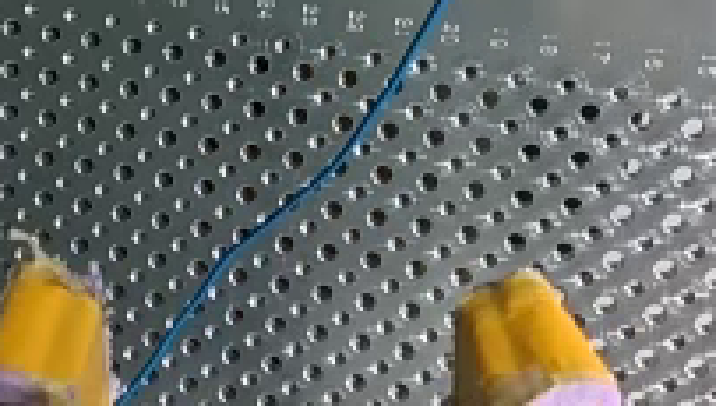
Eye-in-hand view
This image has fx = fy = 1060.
[request] how far behind the point at x=654, y=15, depth-wise, is the point at x=213, y=404?
[reply] Along the optical axis, the point at x=213, y=404 is offset behind the point at x=654, y=15 by 8.7cm.
[request] Please identify which of the point at x=678, y=47 and the point at x=329, y=379 is nearest the camera.
[reply] The point at x=678, y=47 and the point at x=329, y=379 differ in depth, and the closer of them is the point at x=678, y=47.
[request] The point at x=562, y=157 — depth?
[reply] The image puts the point at x=562, y=157 at a depth of 44.7cm.
[request] How far away from the viewer does the point at x=590, y=90 sit?
[reply] From the lens, the point at x=590, y=90 is about 43.7cm away.
[request] distance camera the point at x=506, y=135
[reply] From where the picture was taken, the point at x=506, y=135 is about 44.9cm away.
[request] Could you tell me how far apart the point at x=506, y=135 and the point at x=329, y=379 really are?
[reply] A string stretched from the point at x=506, y=135 to the point at x=329, y=379 would measure 14.1cm.
